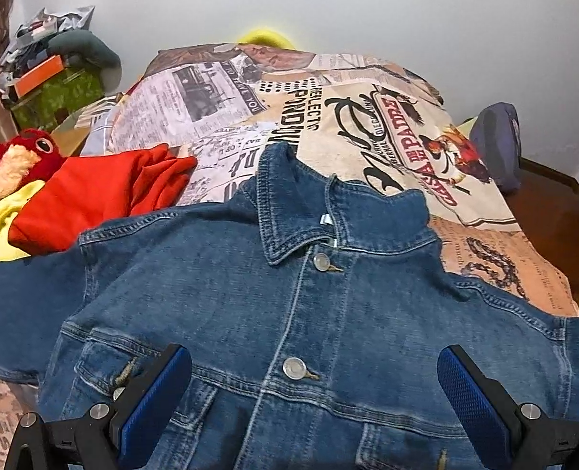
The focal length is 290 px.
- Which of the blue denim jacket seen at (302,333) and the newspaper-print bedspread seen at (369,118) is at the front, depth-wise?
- the blue denim jacket
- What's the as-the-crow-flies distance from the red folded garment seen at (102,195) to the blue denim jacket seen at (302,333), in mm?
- 302 mm
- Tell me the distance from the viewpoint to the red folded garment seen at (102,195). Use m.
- 0.320 m
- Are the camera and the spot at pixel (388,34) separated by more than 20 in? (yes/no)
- yes
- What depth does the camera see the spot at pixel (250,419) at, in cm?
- 15.7 cm
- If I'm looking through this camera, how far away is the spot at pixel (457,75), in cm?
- 113.7 cm
